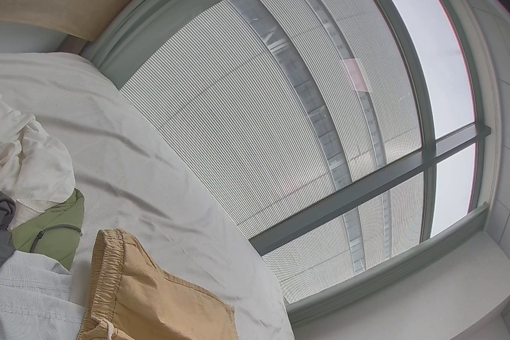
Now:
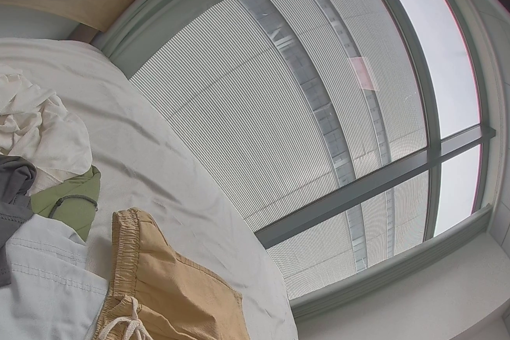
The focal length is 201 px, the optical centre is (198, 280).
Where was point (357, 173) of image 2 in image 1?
[353, 175]
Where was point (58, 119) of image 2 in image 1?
[37, 145]
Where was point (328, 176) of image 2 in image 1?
[323, 178]
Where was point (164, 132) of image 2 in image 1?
[156, 142]
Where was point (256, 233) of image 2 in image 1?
[252, 240]
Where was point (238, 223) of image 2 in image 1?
[232, 232]
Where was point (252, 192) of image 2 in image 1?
[247, 197]
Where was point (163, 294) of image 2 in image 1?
[145, 321]
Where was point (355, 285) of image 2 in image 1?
[353, 288]
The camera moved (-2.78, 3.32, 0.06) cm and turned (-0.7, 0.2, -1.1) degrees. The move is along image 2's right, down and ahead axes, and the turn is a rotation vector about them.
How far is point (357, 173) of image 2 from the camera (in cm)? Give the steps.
Same point in image 1: (353, 175)
Lens distortion: too large to triangulate
Estimated depth ≈ 109.1 cm
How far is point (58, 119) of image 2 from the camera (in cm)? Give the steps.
Same point in image 1: (37, 145)
Lens distortion: too large to triangulate
Estimated depth ≈ 19.8 cm
